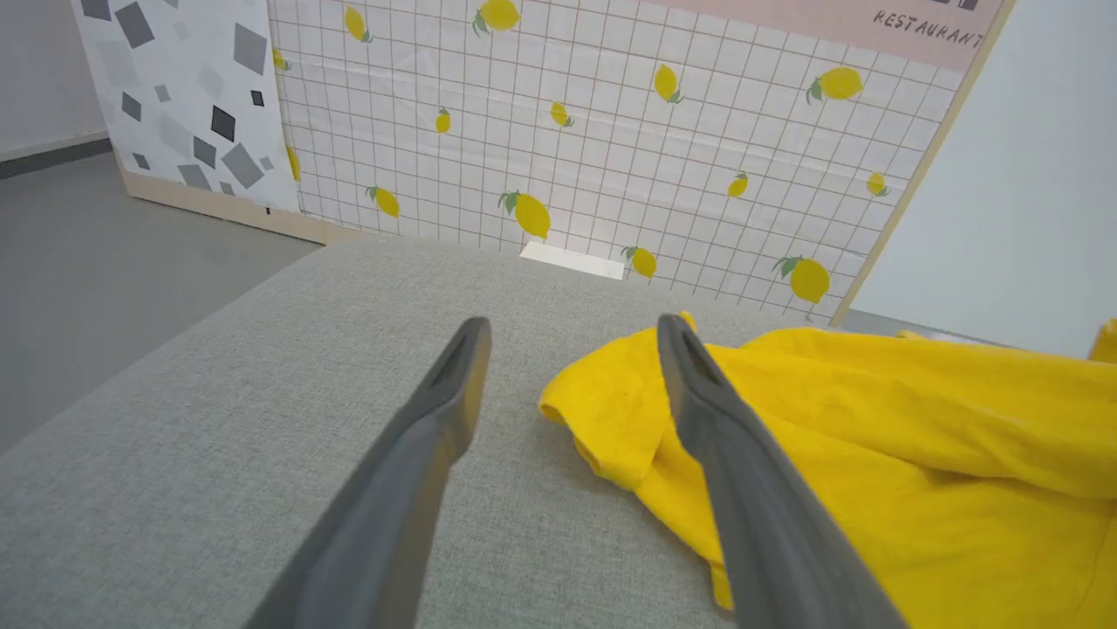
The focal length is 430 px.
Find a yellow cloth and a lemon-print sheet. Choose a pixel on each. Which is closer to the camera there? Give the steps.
Yellow cloth: at (948, 438), depth ≈ 22.7 cm
Lemon-print sheet: at (684, 142), depth ≈ 77.0 cm
Compare the depths: 22.7 < 77.0
Answer: yellow cloth
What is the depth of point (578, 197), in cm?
85.8
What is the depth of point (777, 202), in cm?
79.0
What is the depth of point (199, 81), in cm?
87.7
